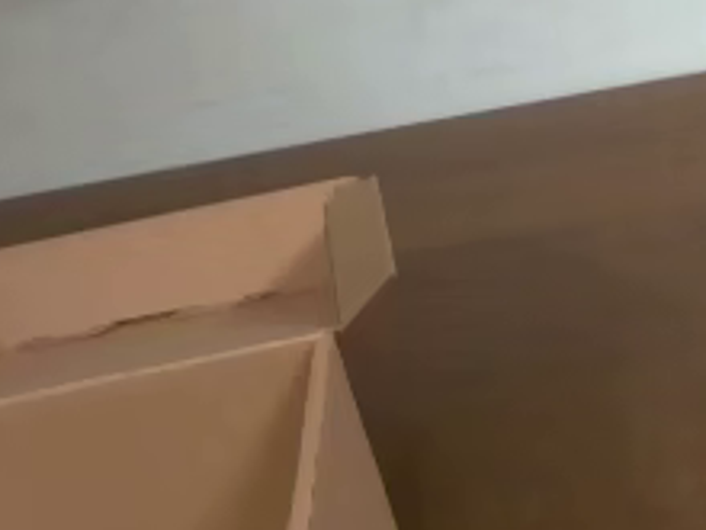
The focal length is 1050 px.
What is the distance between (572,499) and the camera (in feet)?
1.112

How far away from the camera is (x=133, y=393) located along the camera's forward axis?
0.951ft

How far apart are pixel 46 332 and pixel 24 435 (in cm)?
13.8

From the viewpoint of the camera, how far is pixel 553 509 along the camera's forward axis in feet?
1.111

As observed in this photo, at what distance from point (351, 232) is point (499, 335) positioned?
7.7 centimetres

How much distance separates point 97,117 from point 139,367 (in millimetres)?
411

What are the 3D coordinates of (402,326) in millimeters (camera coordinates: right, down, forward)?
(23, 26, 455)

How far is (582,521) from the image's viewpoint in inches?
12.96

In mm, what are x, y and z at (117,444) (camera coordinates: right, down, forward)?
(-63, 49, 299)

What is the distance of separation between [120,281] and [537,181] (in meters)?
0.221

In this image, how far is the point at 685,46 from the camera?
23.17 inches

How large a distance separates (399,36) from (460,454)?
313 mm

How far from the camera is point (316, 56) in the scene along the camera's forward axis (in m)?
0.627

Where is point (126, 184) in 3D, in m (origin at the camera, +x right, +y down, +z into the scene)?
(-0.138, -0.051, 0.678)

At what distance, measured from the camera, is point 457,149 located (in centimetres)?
59.1

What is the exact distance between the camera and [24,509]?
0.313 meters

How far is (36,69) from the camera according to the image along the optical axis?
2.159ft

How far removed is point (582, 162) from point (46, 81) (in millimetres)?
334
